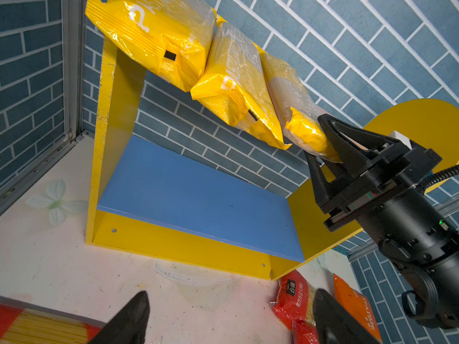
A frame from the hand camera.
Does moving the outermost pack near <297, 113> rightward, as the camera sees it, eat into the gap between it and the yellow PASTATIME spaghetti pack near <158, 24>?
no
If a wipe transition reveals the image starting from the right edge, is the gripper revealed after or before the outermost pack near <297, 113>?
after
